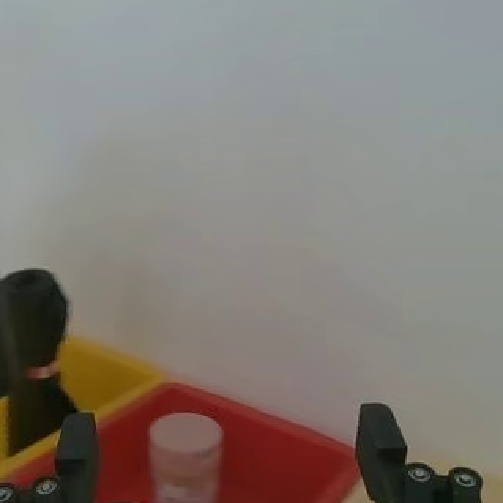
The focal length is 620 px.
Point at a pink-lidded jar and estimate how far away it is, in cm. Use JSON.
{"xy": [185, 440], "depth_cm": 41.3}
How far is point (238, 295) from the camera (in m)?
0.484
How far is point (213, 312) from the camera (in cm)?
50.2
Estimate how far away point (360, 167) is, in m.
0.408
